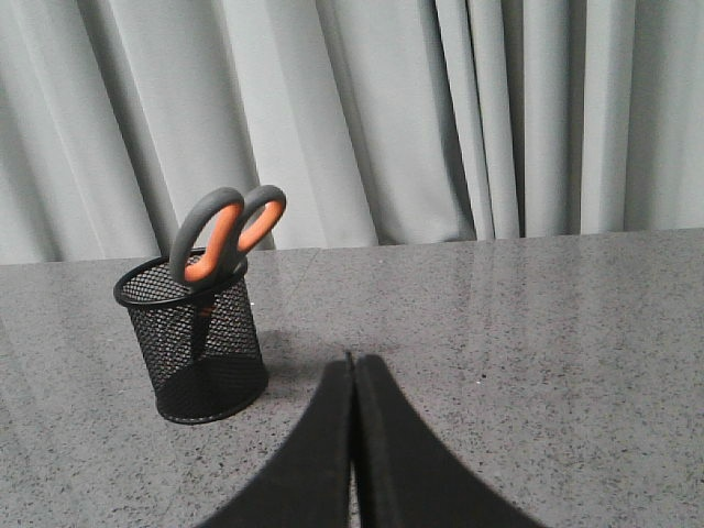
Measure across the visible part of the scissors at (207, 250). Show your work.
Actual size ≈ 7.1 cm
Opposite edges: (181, 284), (255, 188)
Size in pixels = √((255 - 181)² + (284 - 188)²) = 121 px
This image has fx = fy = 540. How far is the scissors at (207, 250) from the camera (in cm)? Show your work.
Distance = focal length · actual size / size in pixels = 540 · 7.1 / 121 = 31.7 cm
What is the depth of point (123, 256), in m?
0.708
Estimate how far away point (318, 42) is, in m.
0.571
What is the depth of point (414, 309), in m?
0.477
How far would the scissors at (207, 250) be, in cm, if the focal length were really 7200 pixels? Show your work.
Distance = focal length · actual size / size in pixels = 7200 · 7.1 / 121 = 422.5 cm
